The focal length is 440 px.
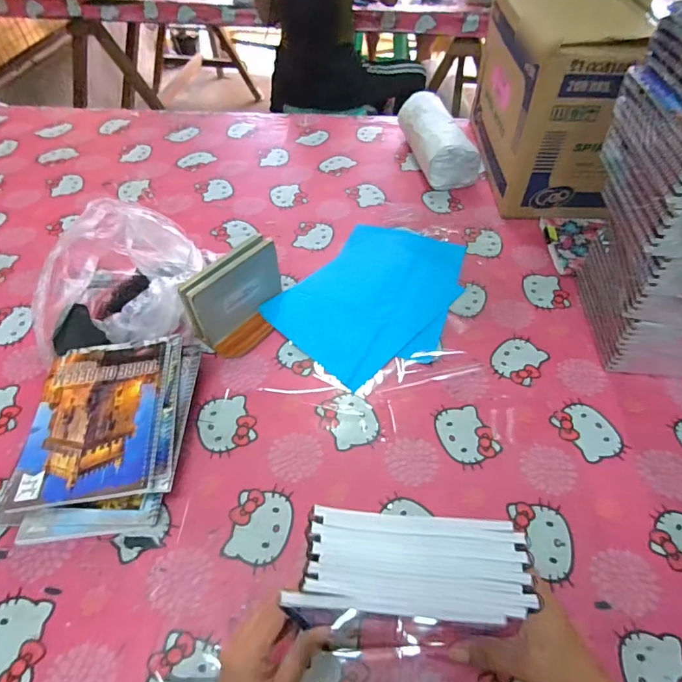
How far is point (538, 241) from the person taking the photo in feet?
2.593

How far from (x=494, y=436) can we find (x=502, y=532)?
0.870ft

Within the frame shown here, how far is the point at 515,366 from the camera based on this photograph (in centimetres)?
63.2

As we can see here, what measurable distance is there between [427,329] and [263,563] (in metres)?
0.383

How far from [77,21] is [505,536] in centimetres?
240.8

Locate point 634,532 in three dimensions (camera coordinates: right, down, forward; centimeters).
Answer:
(33.7, 21.9, 49.8)

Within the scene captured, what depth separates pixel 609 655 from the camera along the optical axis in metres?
0.432

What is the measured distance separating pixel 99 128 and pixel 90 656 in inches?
42.92

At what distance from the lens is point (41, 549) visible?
0.515m

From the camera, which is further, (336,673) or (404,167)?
(404,167)

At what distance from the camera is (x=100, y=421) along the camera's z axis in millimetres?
541

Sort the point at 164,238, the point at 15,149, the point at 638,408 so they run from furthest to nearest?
the point at 15,149
the point at 164,238
the point at 638,408

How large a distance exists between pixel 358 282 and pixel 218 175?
448mm

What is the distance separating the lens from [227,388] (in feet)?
2.047

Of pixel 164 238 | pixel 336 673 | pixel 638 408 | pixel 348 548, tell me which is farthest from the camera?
pixel 164 238

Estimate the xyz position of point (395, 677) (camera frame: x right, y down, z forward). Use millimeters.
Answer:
(53, 322, 434)

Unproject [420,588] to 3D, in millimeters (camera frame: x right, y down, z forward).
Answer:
(55, 169, 308)

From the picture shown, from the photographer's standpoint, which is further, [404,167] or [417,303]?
[404,167]

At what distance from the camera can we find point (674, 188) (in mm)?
388

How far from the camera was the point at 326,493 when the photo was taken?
53.8cm

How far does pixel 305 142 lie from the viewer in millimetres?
1035

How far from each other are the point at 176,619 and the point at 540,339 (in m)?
0.586

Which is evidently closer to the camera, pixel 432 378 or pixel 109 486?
pixel 109 486
